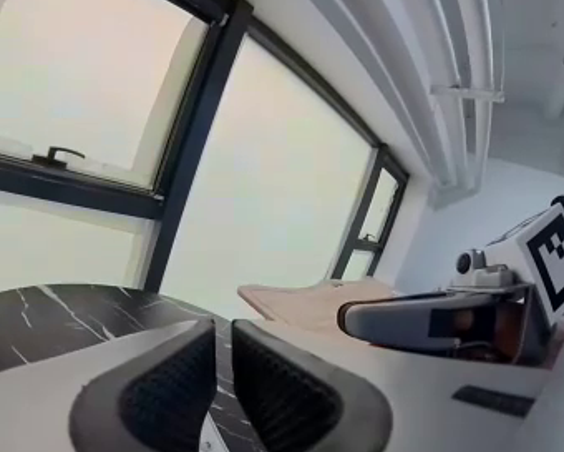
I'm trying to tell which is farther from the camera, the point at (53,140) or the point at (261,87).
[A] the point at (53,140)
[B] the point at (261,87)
B

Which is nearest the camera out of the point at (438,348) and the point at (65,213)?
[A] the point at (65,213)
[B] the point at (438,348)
B

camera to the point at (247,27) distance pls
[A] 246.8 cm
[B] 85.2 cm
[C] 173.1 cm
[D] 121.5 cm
B

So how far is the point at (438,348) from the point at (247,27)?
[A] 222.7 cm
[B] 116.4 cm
B

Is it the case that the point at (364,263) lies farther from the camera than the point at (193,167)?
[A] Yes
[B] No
A

